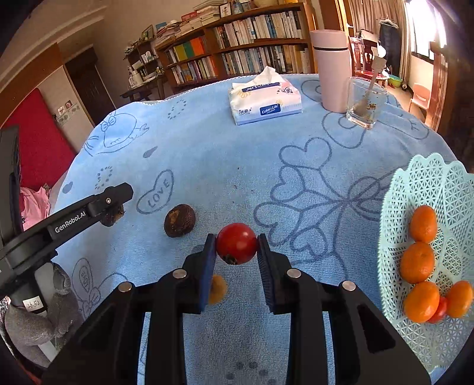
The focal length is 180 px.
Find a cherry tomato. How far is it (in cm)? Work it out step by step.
Position in the image: (236, 246)
Edges: (236, 222), (236, 264)
Span in pixels = 264 - 222 = 42 px
Actual span ≈ 2.7 cm
Distance = focal length × actual span / span in pixels = 180 × 2.7 / 42 = 11.6 cm
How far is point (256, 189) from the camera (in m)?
0.21
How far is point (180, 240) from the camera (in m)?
0.20
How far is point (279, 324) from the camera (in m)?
0.12
